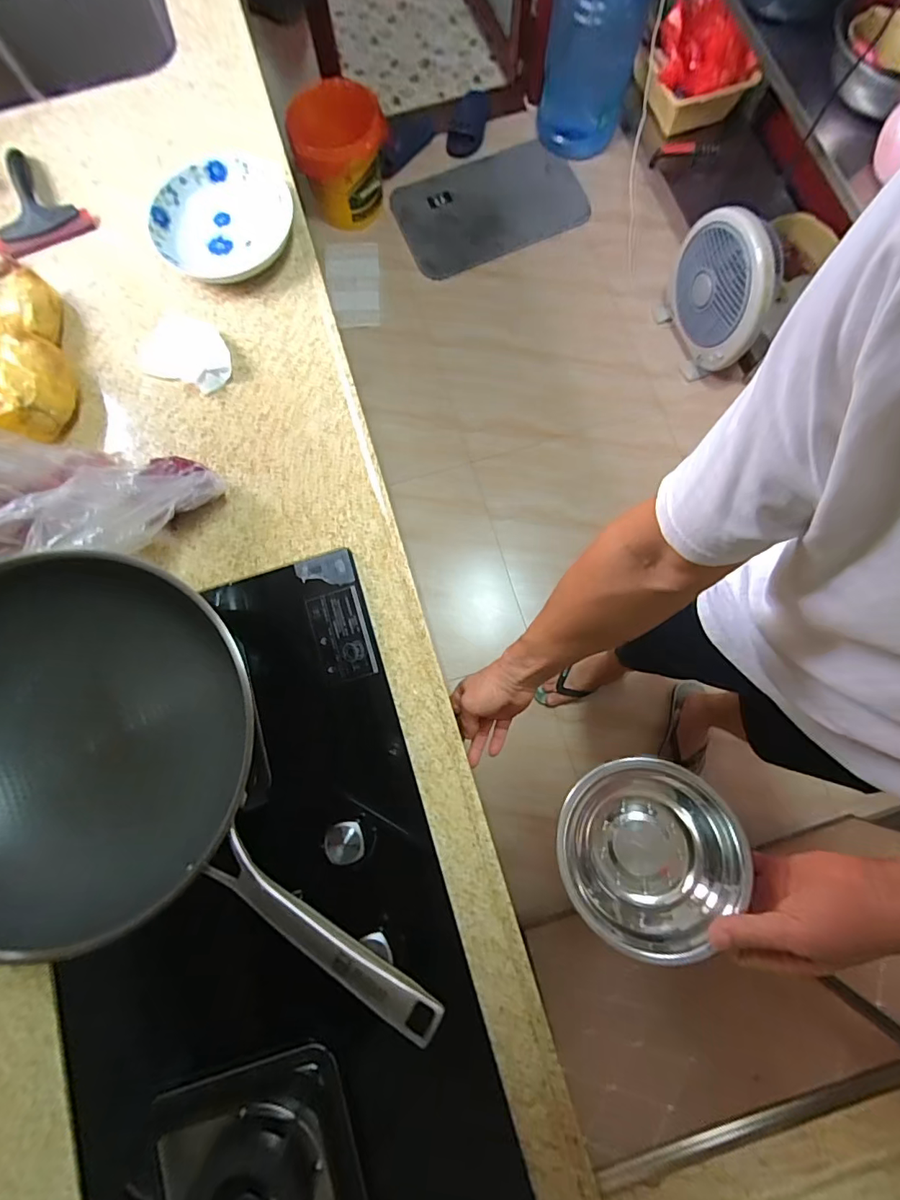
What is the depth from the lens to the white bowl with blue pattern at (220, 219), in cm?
68.3
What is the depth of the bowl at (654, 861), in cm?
42.9
